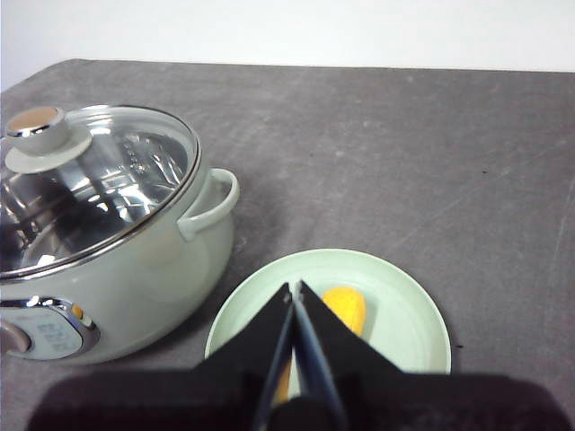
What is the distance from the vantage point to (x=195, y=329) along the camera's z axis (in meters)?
0.392

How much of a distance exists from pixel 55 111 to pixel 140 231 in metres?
0.140

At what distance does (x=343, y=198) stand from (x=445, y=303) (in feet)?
0.590

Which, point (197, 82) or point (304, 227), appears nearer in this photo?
point (304, 227)

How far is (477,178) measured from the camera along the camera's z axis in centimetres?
49.3

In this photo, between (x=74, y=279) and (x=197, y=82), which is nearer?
(x=74, y=279)

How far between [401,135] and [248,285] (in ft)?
1.081

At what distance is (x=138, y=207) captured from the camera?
476 mm

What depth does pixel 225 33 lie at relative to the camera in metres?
0.834

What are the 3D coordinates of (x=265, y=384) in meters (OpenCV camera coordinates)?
(-0.006, 0.033, 0.078)

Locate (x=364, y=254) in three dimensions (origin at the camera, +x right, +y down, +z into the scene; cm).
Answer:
(6.8, 3.9, 39.6)

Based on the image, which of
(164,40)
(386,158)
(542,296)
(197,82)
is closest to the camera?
(542,296)

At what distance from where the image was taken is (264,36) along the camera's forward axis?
804mm

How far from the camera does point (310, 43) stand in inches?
30.66

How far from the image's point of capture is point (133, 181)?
0.464m

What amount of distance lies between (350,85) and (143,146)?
40.8 centimetres

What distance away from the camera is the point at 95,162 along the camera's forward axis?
0.446m

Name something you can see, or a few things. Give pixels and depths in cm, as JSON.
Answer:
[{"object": "corn", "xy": [346, 308], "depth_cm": 33.9}, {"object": "plate", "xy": [404, 314], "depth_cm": 36.3}]
